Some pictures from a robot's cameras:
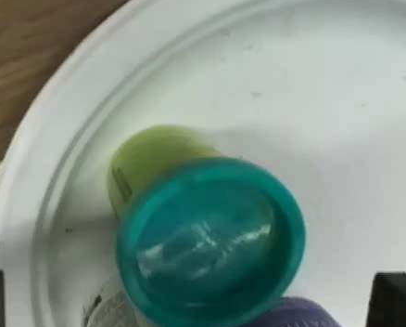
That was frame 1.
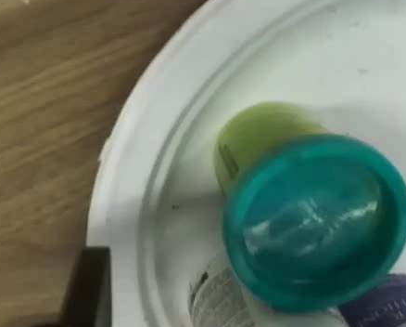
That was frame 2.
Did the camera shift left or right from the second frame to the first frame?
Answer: right
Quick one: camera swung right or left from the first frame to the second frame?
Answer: left
